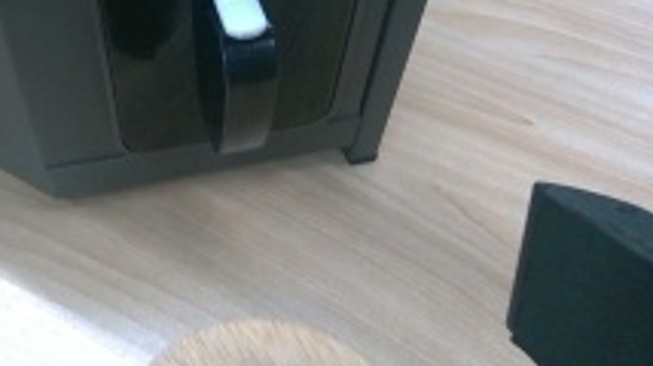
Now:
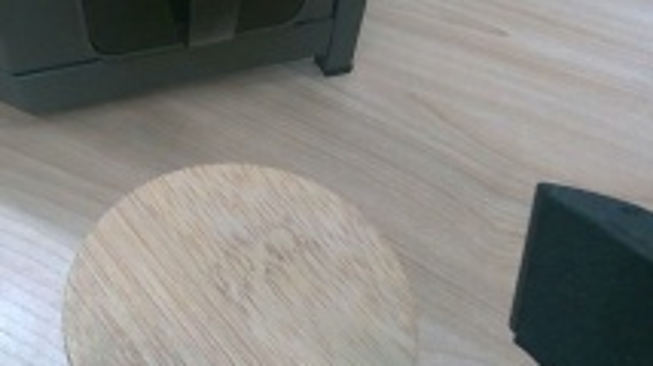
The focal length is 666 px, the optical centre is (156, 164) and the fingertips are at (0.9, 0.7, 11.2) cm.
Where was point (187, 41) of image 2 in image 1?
[218, 145]
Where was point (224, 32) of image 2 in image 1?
[255, 139]
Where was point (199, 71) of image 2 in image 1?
[227, 162]
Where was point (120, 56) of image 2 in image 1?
[150, 153]
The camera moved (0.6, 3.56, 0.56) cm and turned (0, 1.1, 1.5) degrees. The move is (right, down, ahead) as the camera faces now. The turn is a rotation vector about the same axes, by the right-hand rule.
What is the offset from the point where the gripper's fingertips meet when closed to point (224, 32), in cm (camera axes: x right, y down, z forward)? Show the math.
Match in image 1: (255, 139)
Lens distortion: small
With the camera's turn undone = (255, 139) rotated by (0, -1.1, -1.5) degrees = (241, 137)
Shift in y = 137 - 32 = 105 px
Pixels from centre = 137 - 164 = -27 px
Depth = (focal length × move down - pixels from centre × move ahead) / shift = (666 × 3.56 - (-27) × 0.56) / 105 = (2370.96 - (-15.12)) / 105 = 2386.08 / 105 = 22.7 cm
Right of the camera = (x - centre x) × depth / focal length = (224 - 156) × 22.7 / 666 = 2.3 cm
Down from the camera = (y - centre y) × depth / focal length = (32 - 164) × 22.7 / 666 = -4.5 cm
Offset = (right, down, depth) - fingertips = (2.3, -4.5, 22.7) - (0.9, 0.7, 11.2) = (1.4, -5.2, 11.5) cm
Between the fingers? no
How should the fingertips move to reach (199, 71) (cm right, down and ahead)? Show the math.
Match in image 1: (227, 162)
Lens distortion: small
With the camera's turn undone = (227, 162) rotated by (0, -1.1, -1.5) degrees = (214, 160)
Shift in y = 160 - 71 = 89 px
Pixels from centre = 160 - 164 = -4 px
Depth = (focal length × move down - pixels from centre × move ahead) / shift = (666 × 3.56 - (-4) × 0.56) / 89 = (2370.96 - (-2.24)) / 89 = 2373.2 / 89 = 26.7 cm
Right of the camera = (x - centre x) × depth / focal length = (199 - 156) × 26.7 / 666 = 1.7 cm
Down from the camera = (y - centre y) × depth / focal length = (71 - 164) × 26.7 / 666 = -3.7 cm
Offset = (right, down, depth) - fingertips = (1.7, -3.7, 26.7) - (0.9, 0.7, 11.2) = (0.8, -4.4, 15.5) cm
Between the fingers? no
